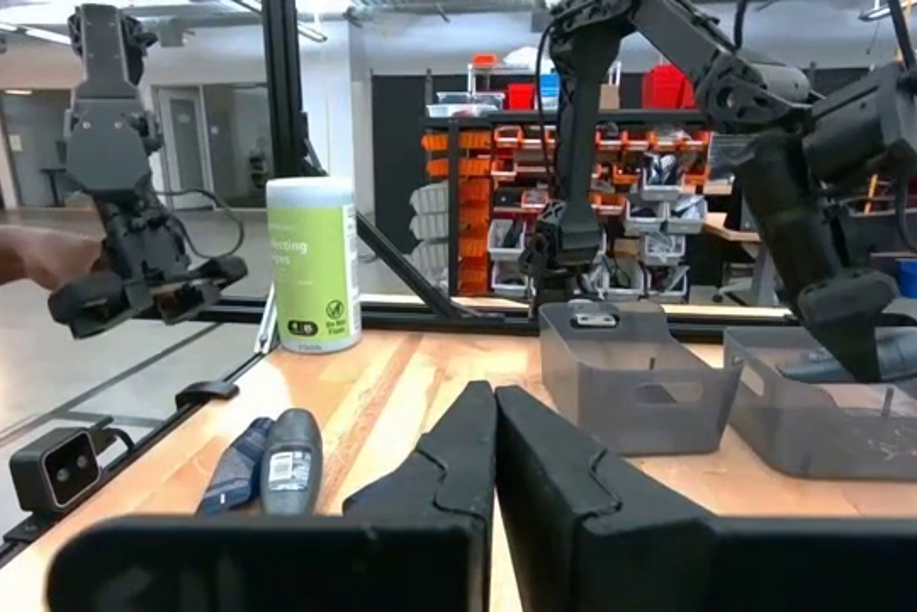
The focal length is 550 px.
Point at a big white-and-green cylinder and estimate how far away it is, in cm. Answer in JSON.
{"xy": [309, 203], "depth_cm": 63.9}
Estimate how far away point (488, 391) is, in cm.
9.9
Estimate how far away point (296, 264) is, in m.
0.659
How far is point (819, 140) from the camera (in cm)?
40.3
